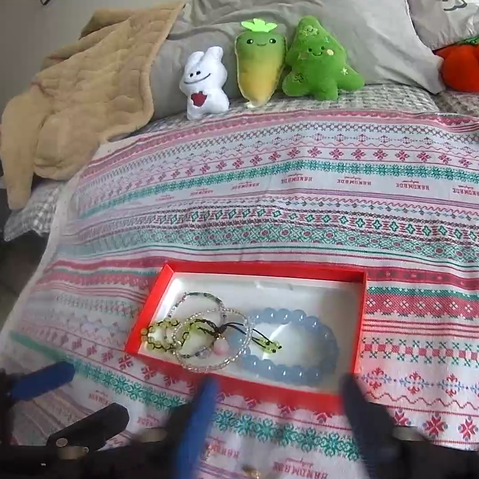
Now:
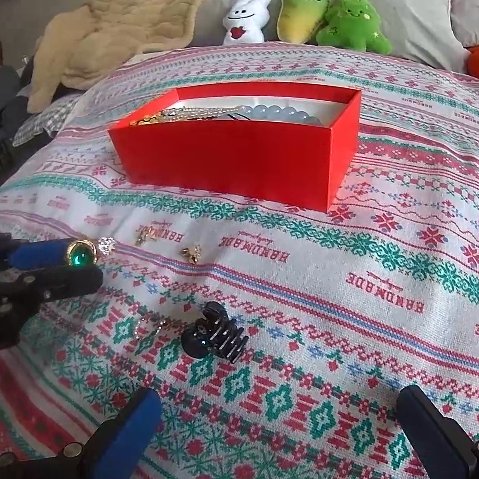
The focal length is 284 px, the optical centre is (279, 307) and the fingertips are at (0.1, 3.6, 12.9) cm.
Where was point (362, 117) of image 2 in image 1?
[365, 252]
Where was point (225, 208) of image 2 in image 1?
[266, 426]
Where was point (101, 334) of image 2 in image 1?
out of view
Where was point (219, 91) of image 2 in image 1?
[214, 270]
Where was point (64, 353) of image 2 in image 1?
out of view
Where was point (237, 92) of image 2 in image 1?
[235, 270]
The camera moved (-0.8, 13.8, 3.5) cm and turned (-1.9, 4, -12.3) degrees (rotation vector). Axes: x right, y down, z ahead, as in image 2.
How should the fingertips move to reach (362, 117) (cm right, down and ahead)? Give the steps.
In image 1: (365, 252)
Lens distortion: too large to triangulate
Estimated depth ≈ 21.3 cm
Right of the camera ≈ 7.8 cm
Down from the camera ≈ -17.8 cm
Offset = (right, down, depth) - fingertips = (7.8, -17.8, 21.3) - (0.1, 3.6, 12.9) = (7.7, -21.4, 8.4) cm
Is that point where the fingertips would close? no
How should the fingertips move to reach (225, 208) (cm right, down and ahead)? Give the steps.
In image 1: (266, 426)
Lens distortion: small
With the camera's turn undone = (266, 426) rotated by (1.9, -4, 12.3) degrees = (222, 409)
Disparity in y = 409 - 208 = 201 px
Pixels from centre = 409 - 307 = 102 px
Depth = (focal length * move down - pixels from centre * move ahead) / disparity = (284 * 13.8 - 102 * 3.5) / 201 = (3919.2 - 357) / 201 = 3562.2 / 201 = 17.7 cm
Right of the camera ≈ -3.5 cm
Down from the camera ≈ -6.6 cm
Offset = (right, down, depth) - fingertips = (-3.5, -6.6, 17.7) - (0.1, 3.6, 12.9) = (-3.6, -10.2, 4.8) cm
Is that point where the fingertips would close? no
